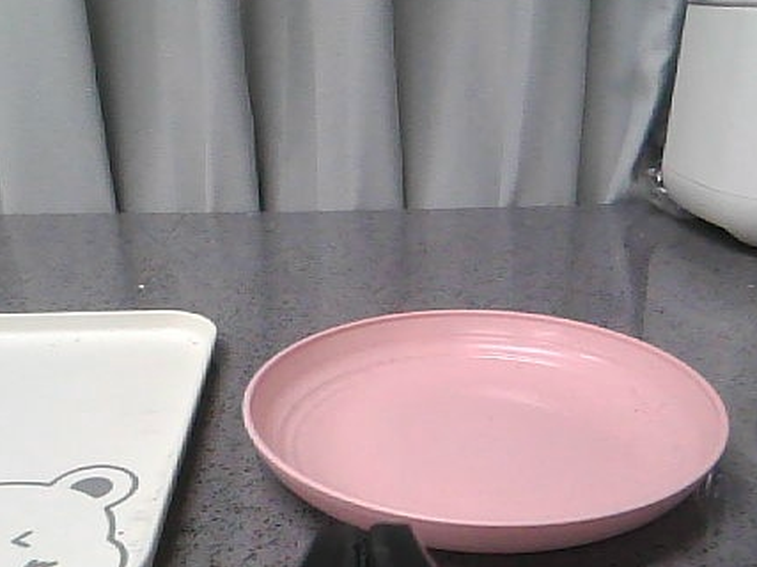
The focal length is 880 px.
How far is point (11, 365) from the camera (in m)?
0.463
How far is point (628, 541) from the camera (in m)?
0.323
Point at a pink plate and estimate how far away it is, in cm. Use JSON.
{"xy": [490, 429], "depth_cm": 38.9}
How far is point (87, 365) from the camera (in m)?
0.462
